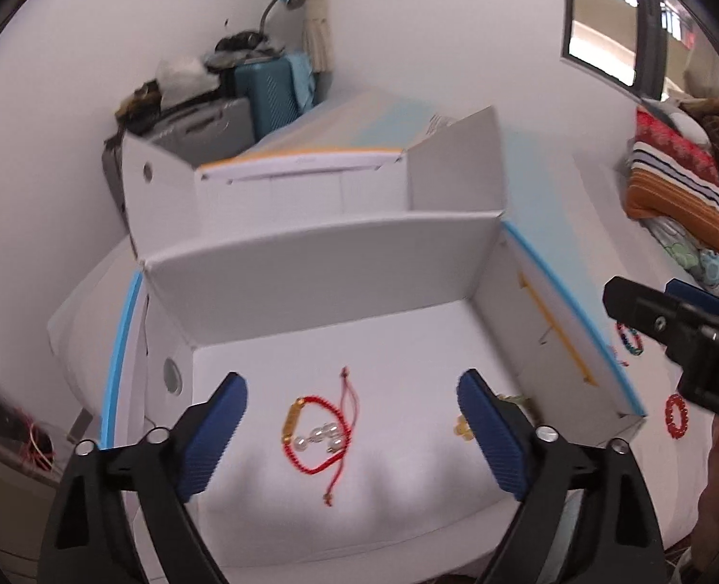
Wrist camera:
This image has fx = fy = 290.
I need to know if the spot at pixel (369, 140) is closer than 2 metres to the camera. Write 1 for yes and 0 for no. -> 1
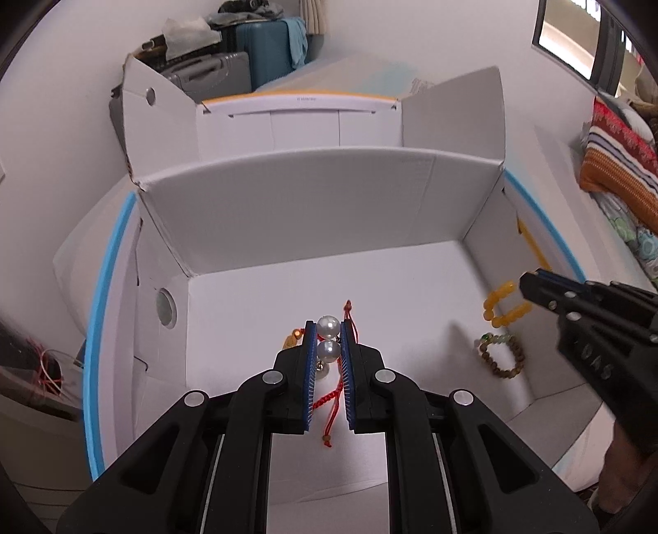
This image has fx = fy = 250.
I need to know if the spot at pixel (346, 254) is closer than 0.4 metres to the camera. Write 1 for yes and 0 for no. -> 1
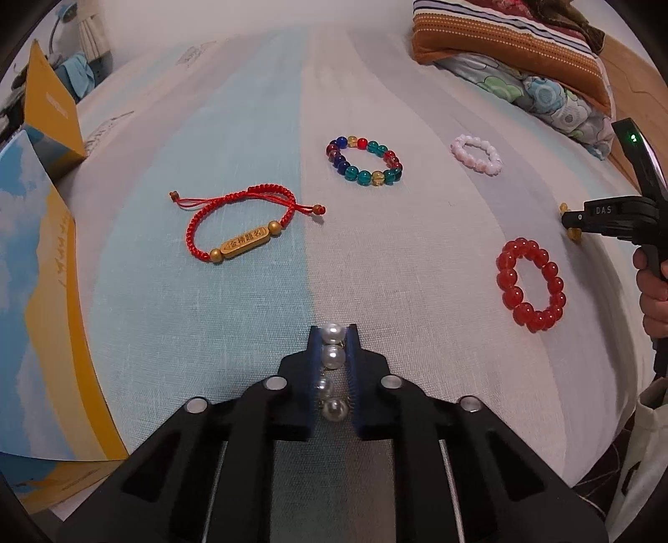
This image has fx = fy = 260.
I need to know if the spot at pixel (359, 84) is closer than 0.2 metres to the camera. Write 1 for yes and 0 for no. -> 0
